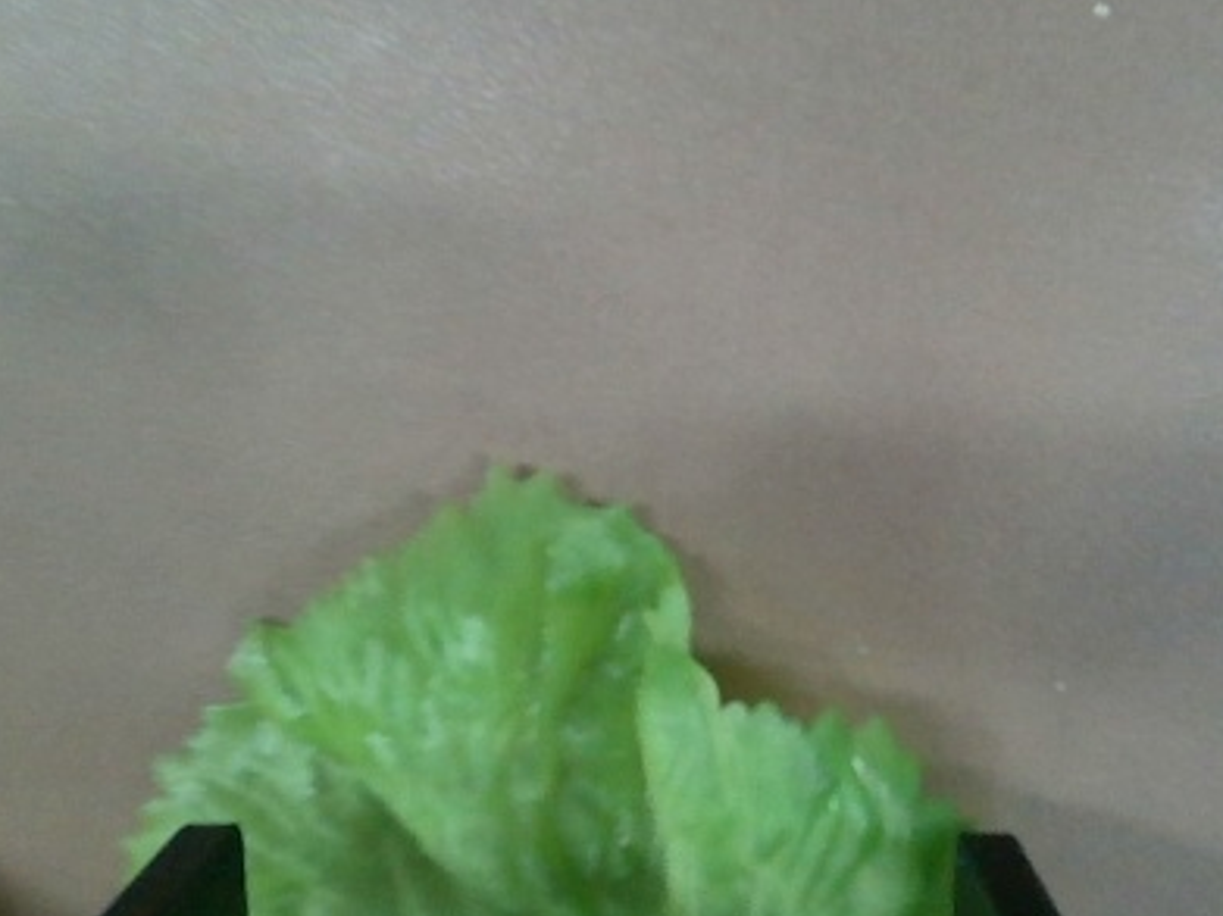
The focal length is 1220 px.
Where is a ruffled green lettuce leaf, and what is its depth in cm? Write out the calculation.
Location: (573, 870)
Opposite edges: (142, 817), (952, 817)
Span in the image = 952 - 142 = 810 px
Physical span ≈ 10.7 cm
Depth = focal length · physical span / span in the image = 1220 · 10.7 / 810 = 16.1 cm
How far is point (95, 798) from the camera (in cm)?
17.7
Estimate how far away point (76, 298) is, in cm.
16.9
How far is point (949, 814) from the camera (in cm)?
15.4
